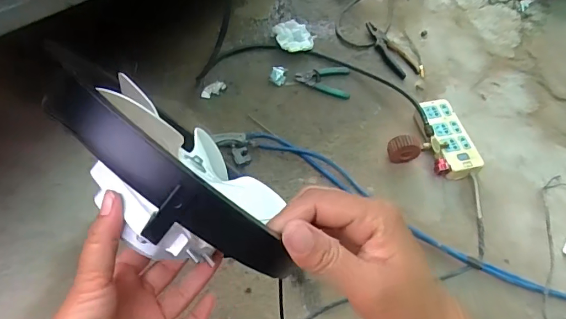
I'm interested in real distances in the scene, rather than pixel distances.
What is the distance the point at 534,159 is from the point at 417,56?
0.357m

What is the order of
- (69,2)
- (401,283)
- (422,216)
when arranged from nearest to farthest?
1. (401,283)
2. (69,2)
3. (422,216)

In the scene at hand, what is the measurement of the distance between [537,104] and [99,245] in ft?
3.370

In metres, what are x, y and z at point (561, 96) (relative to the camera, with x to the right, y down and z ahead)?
(0.646, -0.145, 1.022)

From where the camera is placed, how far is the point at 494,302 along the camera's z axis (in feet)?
2.460

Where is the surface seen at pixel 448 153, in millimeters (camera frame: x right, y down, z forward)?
(330, -12, 881)

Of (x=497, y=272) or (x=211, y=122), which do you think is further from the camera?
(x=211, y=122)

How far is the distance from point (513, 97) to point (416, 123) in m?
0.262

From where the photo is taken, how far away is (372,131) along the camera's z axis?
951 mm

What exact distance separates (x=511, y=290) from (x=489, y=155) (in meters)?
0.269

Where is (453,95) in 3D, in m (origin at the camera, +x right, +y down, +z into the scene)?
(0.388, -0.145, 1.002)

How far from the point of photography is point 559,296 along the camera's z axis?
73.9 centimetres

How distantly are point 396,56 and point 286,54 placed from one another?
267 mm

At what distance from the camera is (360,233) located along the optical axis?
25.8cm

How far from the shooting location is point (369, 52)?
1.070m

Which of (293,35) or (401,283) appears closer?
(401,283)

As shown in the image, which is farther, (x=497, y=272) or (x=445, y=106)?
(x=445, y=106)

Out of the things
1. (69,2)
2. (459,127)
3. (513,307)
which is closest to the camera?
(69,2)

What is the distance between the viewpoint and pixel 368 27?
1.105m

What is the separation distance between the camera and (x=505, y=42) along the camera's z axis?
111.1cm

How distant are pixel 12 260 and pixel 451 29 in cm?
106.3

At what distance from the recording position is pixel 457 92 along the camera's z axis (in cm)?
100.4

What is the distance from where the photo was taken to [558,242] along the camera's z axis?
31.89 inches
